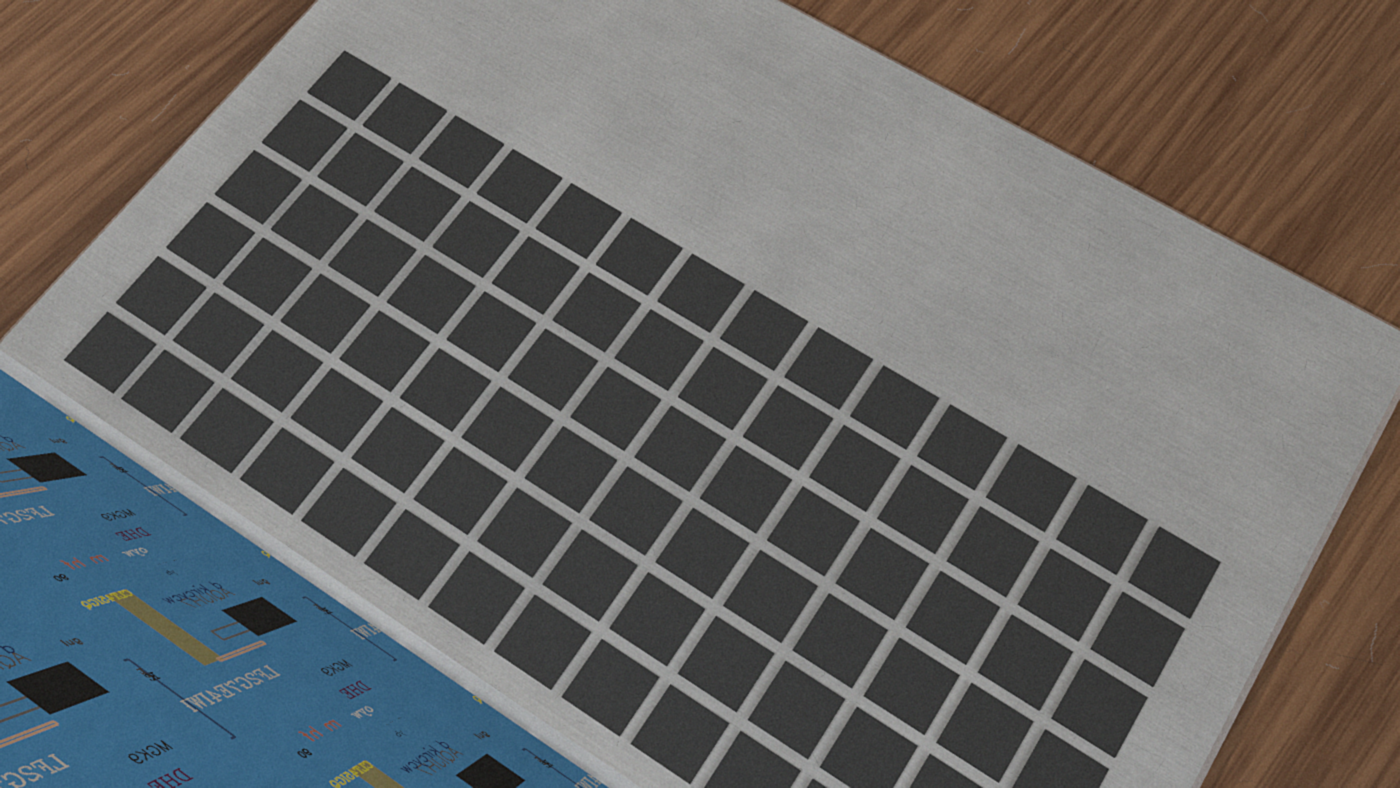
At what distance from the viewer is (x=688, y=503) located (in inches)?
13.80

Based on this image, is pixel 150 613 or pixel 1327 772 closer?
pixel 150 613

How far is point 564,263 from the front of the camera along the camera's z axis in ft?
1.229

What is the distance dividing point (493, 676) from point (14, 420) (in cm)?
12.4

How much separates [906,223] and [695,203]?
0.181ft

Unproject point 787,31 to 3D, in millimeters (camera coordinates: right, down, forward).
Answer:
(24, -100, 404)

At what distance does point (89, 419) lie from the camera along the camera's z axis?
0.355m

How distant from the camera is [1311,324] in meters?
0.369

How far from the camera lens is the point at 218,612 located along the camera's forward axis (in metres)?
0.301

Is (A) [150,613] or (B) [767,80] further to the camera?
(B) [767,80]

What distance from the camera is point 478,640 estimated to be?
1.105ft

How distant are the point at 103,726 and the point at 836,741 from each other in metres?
0.156

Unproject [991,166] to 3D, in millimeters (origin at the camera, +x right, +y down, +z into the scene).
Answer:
(77, -60, 387)

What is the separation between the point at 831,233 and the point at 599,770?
0.148 m

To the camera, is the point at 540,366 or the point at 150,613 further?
the point at 540,366

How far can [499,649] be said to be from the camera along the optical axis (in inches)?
13.22

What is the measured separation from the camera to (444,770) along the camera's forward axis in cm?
28.9

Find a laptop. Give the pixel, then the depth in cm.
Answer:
(652, 431), 35.7 cm
